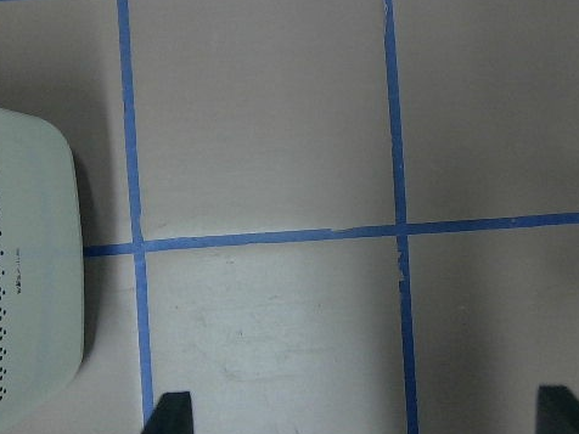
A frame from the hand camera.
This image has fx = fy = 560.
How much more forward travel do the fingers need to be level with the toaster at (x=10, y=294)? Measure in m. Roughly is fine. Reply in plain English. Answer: In the pointing direction, the distance still to close between the jaws and the toaster at (x=10, y=294) is 0.23 metres.
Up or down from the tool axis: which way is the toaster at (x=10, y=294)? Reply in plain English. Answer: In the gripper's frame, the vertical direction toward the toaster at (x=10, y=294) is down.
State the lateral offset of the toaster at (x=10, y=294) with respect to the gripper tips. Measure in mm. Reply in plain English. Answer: With respect to the gripper tips, the lateral displacement of the toaster at (x=10, y=294) is 227 millimetres left.
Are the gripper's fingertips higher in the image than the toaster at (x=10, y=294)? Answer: No.
